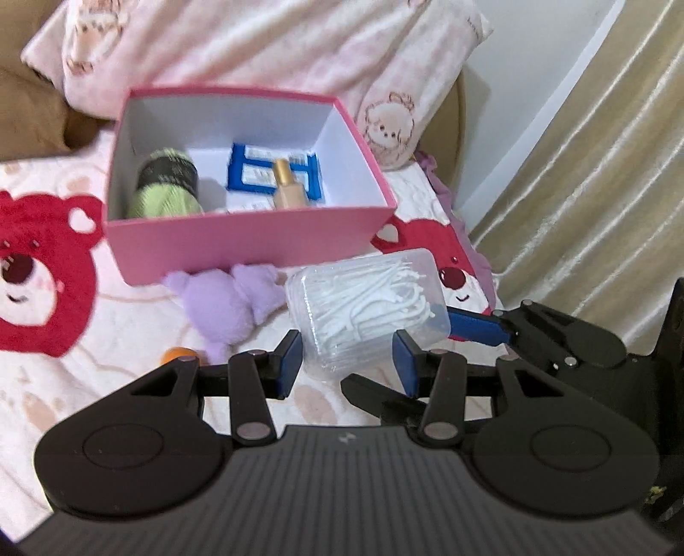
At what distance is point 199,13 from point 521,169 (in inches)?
29.10

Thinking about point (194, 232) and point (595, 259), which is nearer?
point (194, 232)

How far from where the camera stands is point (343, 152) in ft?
1.32

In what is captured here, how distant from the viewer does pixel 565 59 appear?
0.60 metres

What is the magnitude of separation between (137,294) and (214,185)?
0.564ft

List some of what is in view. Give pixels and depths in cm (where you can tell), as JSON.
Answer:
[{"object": "green yarn ball", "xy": [169, 188], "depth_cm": 26.4}, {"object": "bear-print bedspread", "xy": [47, 265]}, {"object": "curtain", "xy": [590, 171], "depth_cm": 54.3}, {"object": "pink box", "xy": [240, 240], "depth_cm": 27.8}, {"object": "blue-framed packet", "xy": [257, 173], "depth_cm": 39.4}, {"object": "gold-capped bottle", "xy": [289, 186], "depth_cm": 37.3}]

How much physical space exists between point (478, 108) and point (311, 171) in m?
0.59

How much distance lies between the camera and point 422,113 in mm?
470

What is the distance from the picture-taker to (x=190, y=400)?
0.229 ft

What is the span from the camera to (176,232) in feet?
0.77

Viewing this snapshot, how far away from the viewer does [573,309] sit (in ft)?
2.00

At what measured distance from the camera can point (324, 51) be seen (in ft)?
1.22

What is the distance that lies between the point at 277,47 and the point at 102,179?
0.29m

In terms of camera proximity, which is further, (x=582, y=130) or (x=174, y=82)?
(x=582, y=130)

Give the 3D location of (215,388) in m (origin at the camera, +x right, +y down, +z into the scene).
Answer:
(-0.040, 0.038, 0.088)

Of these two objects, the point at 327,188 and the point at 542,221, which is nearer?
the point at 327,188

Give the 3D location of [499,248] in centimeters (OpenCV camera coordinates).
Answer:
(39.2, -4.7, 75.5)

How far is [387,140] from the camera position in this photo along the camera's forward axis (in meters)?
0.48
